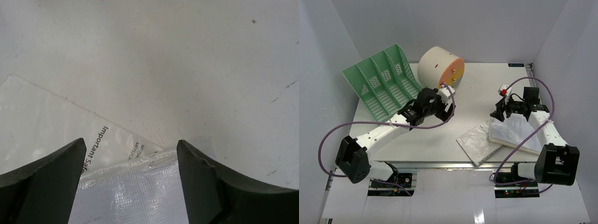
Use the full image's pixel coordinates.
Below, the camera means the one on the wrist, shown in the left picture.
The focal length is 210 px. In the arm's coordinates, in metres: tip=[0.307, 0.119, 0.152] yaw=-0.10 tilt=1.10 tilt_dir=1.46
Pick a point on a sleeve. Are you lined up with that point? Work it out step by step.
Sleeve: pixel (38, 124)
Where the gripper would land if lowered straight down: (131, 154)
Gap right in the image ≈ -0.130 m
Gap up in the image ≈ 0.040 m
Image right, in the arm's axes = (cos(yaw), sin(yaw)) = (cos(-0.10), sin(-0.10)) = (0.995, -0.100)
Image up, in the arm's axes = (-sin(yaw), cos(yaw)) = (0.100, 0.995)
Move = gap right × image right + gap up × image up = -0.130 × (0.995, -0.100) + 0.040 × (0.100, 0.995) = (-0.125, 0.053) m
New position = tip + move = (0.307, 0.119) + (-0.125, 0.053) = (0.182, 0.172) m
Length of the move = √((-0.125)² + 0.053²) = 0.136 m
Lined up (within 0.02 m)? 0.136 ≥ 0.02, so no
